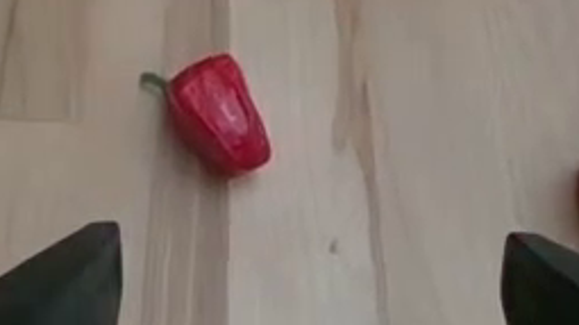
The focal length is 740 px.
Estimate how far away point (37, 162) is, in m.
0.225
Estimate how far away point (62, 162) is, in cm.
22.6
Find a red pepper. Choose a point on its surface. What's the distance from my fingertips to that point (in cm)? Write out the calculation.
Where the fingertips would meet: pixel (321, 255), depth ~ 10.9 cm
Red pepper: pixel (210, 101), depth ~ 21.7 cm
Ahead = object depth - fingertip depth = 21.7 - 10.9 = 10.8 cm
Right of the fingertips ~ -2.3 cm
Down from the fingertips ~ -2.7 cm
Straight-line distance = sqrt(ahead**2 + right**2 + down**2) = sqrt(10.8**2 + (-2.3)**2 + (-2.7)**2) = 11.4 cm
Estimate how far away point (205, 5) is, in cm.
25.9
